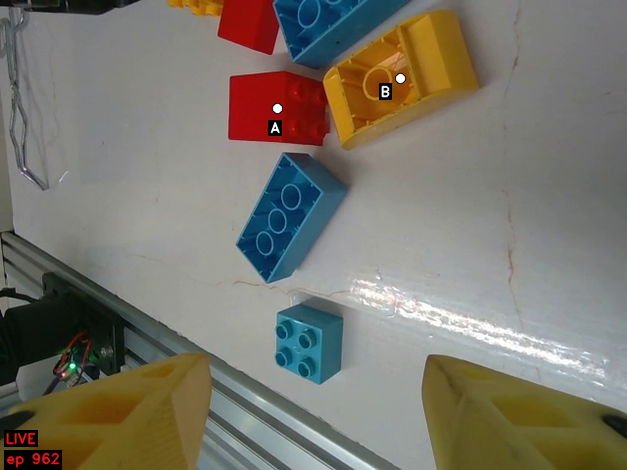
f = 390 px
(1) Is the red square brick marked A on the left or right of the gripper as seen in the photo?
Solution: left
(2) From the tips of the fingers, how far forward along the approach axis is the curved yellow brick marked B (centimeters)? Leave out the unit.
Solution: 9.4
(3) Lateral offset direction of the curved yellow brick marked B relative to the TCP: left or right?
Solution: right
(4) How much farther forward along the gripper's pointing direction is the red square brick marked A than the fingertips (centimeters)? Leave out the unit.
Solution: 11.4
